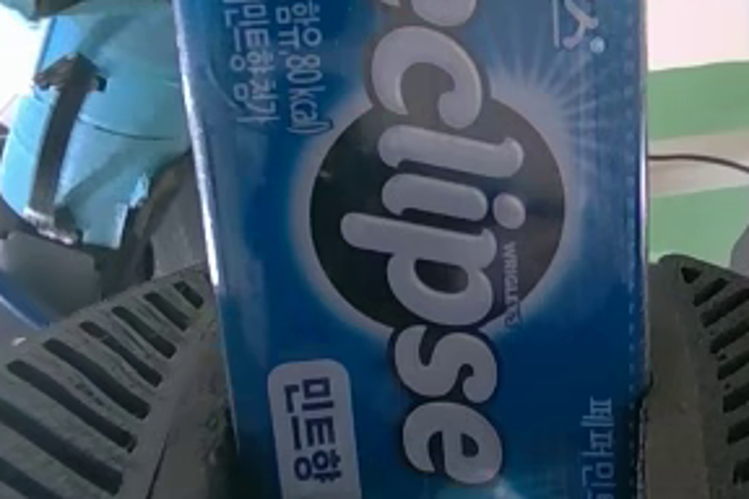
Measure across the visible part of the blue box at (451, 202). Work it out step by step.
Actual span ≈ 3.5 cm
Endpoints: (205, 205), (639, 200)
Span in pixels = √((639 - 205)² + (205 - 200)²) = 434 px
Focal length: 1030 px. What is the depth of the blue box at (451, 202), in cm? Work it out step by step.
Depth = focal length × actual span / span in pixels = 1030 × 3.5 / 434 = 8.3 cm
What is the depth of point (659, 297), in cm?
10.7
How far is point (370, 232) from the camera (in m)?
0.083
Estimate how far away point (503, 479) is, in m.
0.090
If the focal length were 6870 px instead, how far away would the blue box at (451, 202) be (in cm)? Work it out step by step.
Depth = focal length × actual span / span in pixels = 6870 × 3.5 / 434 = 55.4 cm
